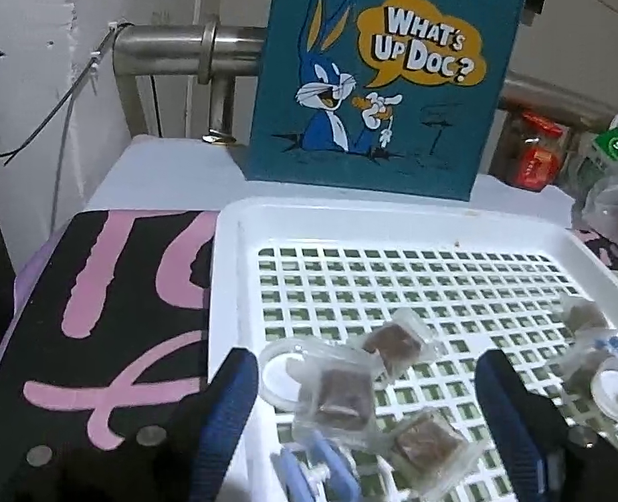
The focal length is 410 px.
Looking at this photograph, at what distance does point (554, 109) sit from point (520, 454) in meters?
0.608

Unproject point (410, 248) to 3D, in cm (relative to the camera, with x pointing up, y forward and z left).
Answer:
(0.2, 32.1, -8.1)

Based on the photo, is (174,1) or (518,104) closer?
(518,104)

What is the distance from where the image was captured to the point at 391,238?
12.69 inches

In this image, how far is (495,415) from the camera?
0.296 feet

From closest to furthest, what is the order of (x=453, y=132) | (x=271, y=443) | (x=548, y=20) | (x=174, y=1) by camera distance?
(x=271, y=443), (x=453, y=132), (x=174, y=1), (x=548, y=20)

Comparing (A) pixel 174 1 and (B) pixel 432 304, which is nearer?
(B) pixel 432 304

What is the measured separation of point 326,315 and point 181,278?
0.102 m

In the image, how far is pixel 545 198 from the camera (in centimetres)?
50.8

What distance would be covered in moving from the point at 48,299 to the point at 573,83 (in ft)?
6.918

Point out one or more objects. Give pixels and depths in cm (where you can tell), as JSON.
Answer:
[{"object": "small round clear cup", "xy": [282, 374]}, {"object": "white slotted tray", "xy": [232, 304], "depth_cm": 21.0}]

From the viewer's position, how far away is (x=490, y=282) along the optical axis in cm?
29.6

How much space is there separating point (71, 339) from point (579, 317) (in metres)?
0.340

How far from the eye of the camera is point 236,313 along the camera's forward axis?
0.669 ft

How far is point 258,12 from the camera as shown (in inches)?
51.91

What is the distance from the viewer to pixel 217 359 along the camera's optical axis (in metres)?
0.179

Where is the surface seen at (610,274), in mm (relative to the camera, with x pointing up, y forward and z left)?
(-22, 288, -261)

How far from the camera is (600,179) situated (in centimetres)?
46.5
